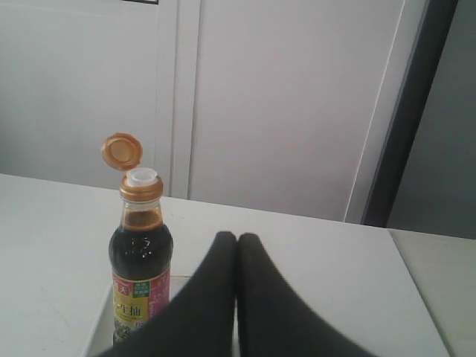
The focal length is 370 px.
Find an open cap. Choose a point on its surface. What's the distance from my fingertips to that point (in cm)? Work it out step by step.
Where the fingertips would meet: pixel (235, 259), depth: about 12.0 cm
Open cap: pixel (122, 152), depth: about 37.1 cm
Ahead = object depth - fingertip depth = 37.1 - 12.0 = 25.1 cm
Right of the fingertips: about -11.6 cm
Down from the fingertips: about -4.3 cm
Straight-line distance = sqrt(ahead^2 + right^2 + down^2) = sqrt(25.1^2 + (-11.6)^2 + (-4.3)^2) = 28.0 cm
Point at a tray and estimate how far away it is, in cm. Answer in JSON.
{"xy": [100, 328], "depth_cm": 47.0}
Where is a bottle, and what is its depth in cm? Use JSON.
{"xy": [139, 261], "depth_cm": 36.5}
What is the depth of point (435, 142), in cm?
104.0
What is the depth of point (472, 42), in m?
0.927
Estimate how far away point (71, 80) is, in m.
1.136
